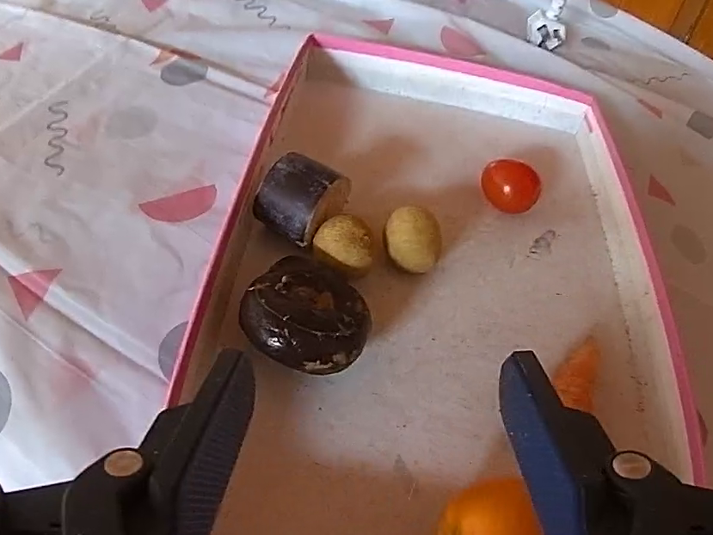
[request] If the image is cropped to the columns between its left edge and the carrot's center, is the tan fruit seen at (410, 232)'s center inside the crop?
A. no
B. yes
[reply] B
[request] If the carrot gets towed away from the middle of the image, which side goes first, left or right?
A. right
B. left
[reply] A
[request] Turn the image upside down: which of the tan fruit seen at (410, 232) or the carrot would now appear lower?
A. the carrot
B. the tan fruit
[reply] B
